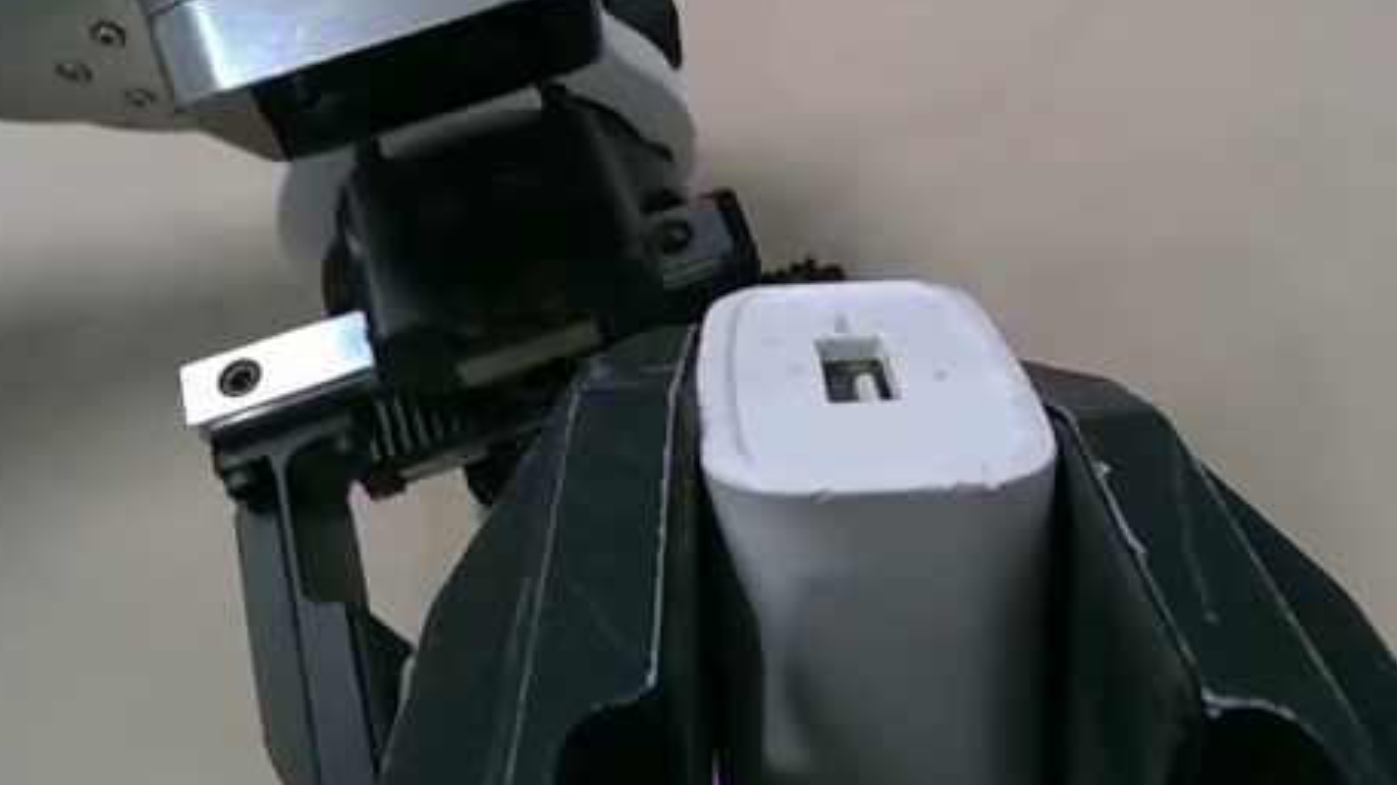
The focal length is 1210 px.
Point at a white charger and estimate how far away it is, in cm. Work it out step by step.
Pixel: (872, 426)
Edges: (753, 617), (1040, 617)
Size in pixels = 1040 − 753 = 287 px
Physical size ≈ 1.7 cm
Distance = focal length × physical size / size in pixels = 1210 × 1.7 / 287 = 7.2 cm
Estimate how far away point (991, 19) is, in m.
0.344
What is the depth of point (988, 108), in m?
0.306
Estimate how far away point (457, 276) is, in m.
0.156
